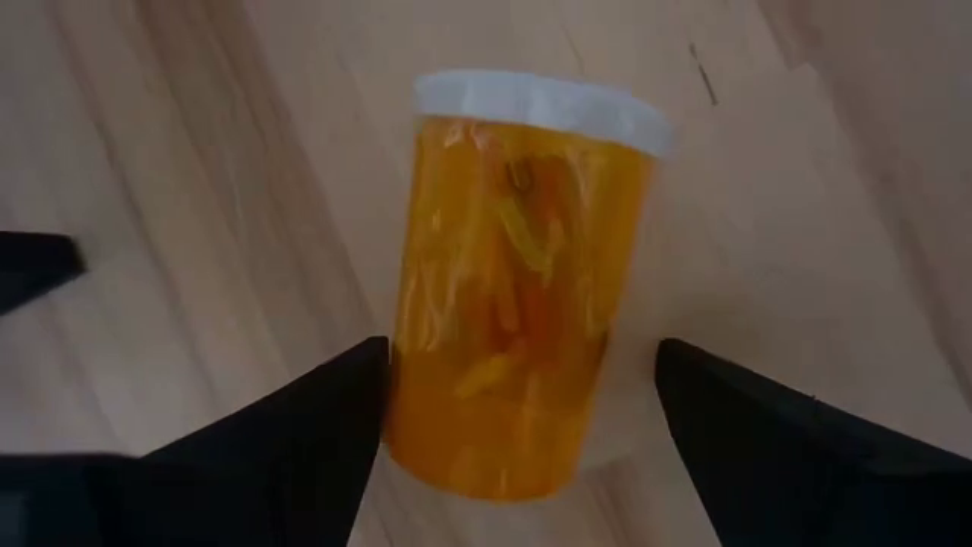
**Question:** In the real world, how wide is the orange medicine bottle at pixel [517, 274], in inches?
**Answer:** 1.7 in

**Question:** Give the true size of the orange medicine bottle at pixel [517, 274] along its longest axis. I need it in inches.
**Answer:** 3.1 in

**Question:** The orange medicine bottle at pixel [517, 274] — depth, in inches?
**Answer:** 3.3 in

